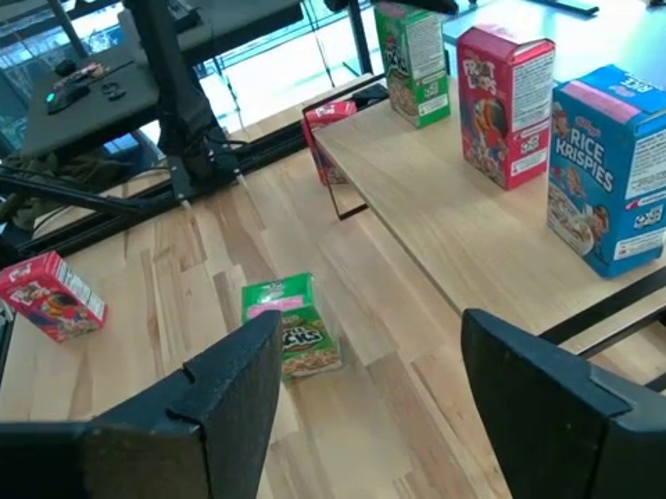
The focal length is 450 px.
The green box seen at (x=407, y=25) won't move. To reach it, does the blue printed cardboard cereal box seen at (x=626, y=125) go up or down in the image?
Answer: up
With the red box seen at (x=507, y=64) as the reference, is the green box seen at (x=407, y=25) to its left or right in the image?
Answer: left
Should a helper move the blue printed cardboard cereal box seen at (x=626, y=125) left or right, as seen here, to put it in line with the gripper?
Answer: left
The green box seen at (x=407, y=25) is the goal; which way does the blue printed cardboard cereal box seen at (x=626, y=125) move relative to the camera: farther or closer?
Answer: farther
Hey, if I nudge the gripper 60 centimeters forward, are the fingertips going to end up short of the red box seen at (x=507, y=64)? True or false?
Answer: false
